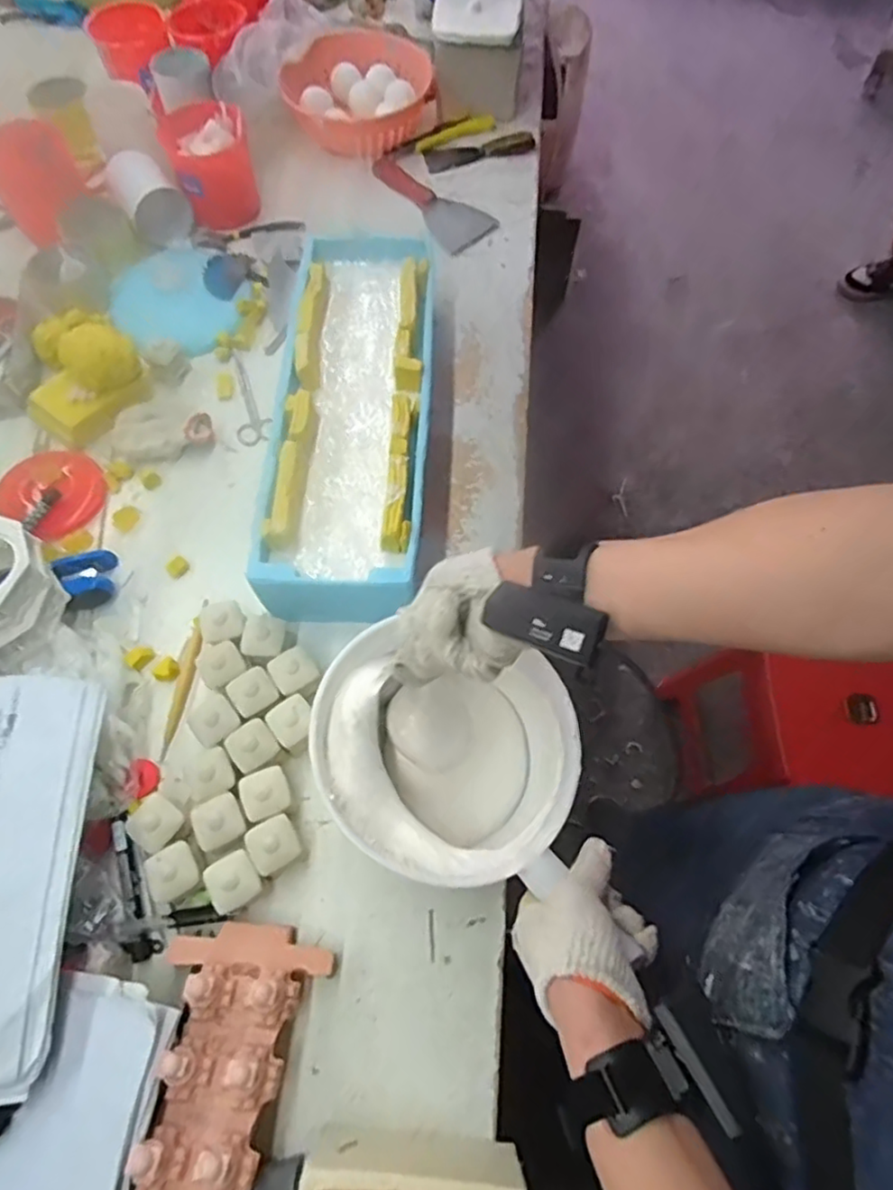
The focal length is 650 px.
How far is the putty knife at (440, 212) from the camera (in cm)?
97.3
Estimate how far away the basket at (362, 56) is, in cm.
101.1
